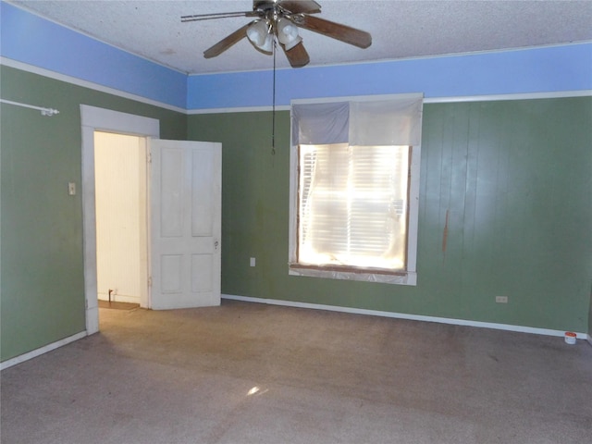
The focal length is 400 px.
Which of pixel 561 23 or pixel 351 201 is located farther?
pixel 351 201

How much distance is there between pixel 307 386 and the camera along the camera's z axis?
299 cm

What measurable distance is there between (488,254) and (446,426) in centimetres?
230

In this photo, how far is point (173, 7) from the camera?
10.7 ft

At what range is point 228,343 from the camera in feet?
12.4

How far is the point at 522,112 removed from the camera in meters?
4.11

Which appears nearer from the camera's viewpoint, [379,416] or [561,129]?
[379,416]

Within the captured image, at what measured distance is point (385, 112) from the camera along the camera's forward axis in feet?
14.6

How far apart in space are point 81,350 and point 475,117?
4.50 m

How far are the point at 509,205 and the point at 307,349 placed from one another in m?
2.58

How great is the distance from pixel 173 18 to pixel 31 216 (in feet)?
6.82

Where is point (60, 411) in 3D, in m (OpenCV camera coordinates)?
(-1.55, 1.25, 2.62)

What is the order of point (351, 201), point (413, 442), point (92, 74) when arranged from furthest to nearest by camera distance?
1. point (351, 201)
2. point (92, 74)
3. point (413, 442)

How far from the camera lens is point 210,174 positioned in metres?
4.79

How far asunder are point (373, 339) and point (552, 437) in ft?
5.72

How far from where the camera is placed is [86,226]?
3859mm

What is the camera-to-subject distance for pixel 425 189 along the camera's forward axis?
174 inches

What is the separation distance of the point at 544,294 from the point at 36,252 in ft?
16.0

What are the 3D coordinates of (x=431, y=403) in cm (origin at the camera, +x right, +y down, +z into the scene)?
(94, 126, 277)

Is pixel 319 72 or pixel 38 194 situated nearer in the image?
pixel 38 194

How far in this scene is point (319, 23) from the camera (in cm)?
246

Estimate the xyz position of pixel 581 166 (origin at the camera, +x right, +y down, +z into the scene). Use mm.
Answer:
(2842, -548, 3967)

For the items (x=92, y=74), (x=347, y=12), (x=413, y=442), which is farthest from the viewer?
(x=92, y=74)
